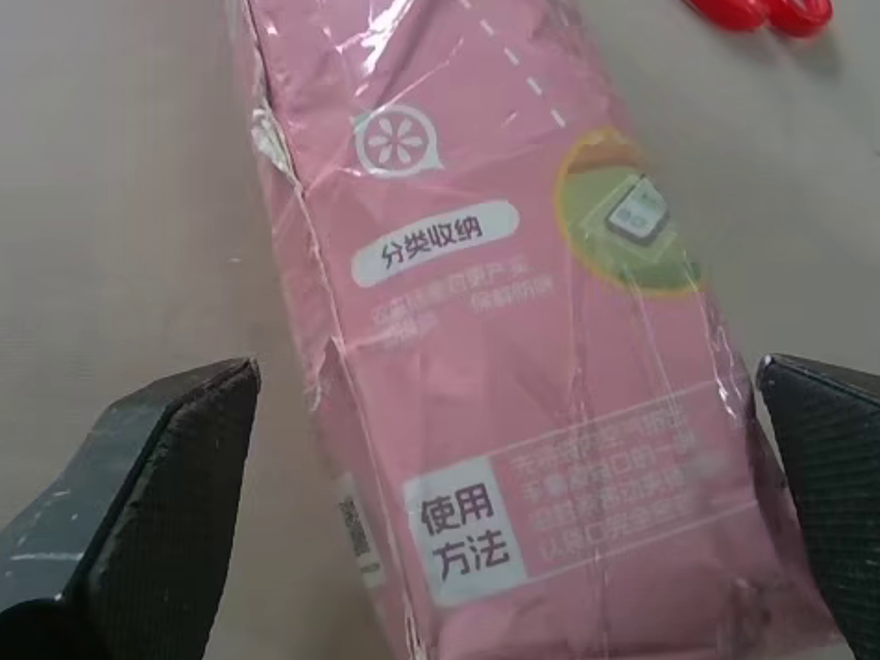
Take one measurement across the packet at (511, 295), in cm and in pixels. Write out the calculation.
Physical size ≈ 5.5 cm
Edge pixels: (304, 368), (679, 237)
Apparent size = √((679 - 304)² + (368 - 237)²) = 397 px
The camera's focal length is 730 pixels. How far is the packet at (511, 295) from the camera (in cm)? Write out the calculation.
Distance = focal length × physical size / apparent size = 730 × 5.5 / 397 = 10.1 cm
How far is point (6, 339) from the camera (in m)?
0.114
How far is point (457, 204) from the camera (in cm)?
9.7
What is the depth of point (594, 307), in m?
0.094
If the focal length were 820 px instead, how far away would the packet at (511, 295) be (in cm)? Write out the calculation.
Distance = focal length × physical size / apparent size = 820 × 5.5 / 397 = 11.4 cm
